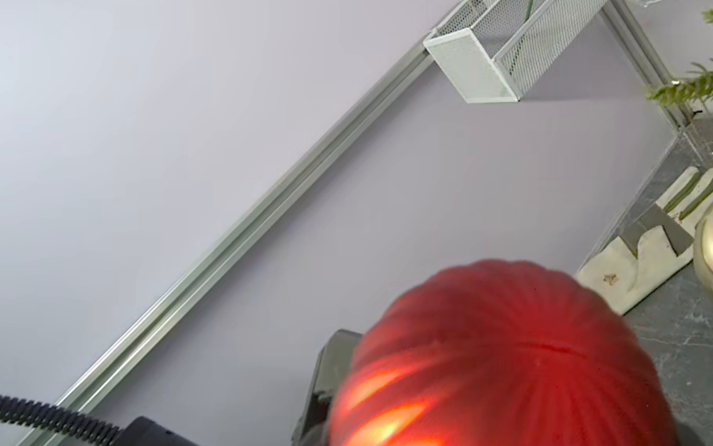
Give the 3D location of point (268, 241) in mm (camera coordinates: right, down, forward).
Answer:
(-97, 16, 691)

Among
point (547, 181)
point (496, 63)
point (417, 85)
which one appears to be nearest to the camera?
point (496, 63)

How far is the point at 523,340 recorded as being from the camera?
7.7 centimetres

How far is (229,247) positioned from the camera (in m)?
0.674

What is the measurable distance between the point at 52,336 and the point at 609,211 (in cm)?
72.4

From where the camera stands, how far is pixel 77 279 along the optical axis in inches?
26.11

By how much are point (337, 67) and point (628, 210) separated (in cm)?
48.6

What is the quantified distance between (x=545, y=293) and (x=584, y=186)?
76.3cm

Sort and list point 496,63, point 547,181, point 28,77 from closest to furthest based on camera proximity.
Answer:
point 496,63
point 28,77
point 547,181

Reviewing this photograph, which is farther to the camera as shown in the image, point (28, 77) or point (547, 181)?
point (547, 181)

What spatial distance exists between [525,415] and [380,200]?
64.5 centimetres

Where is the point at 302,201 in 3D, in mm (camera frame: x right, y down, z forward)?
(-59, -29, 695)

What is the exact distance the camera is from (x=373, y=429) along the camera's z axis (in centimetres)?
7.5

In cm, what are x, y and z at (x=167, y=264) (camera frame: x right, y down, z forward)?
(-20.0, 3.8, 67.6)

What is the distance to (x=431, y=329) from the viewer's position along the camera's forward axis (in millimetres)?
82

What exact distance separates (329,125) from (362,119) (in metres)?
0.042

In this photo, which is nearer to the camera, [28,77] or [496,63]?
[496,63]

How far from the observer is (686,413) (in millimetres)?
479

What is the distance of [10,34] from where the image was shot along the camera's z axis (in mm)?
630

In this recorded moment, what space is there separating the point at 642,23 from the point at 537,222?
34.7cm

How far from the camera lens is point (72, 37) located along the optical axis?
2.098 feet

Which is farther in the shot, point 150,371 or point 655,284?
point 150,371

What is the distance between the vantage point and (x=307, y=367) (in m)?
0.715
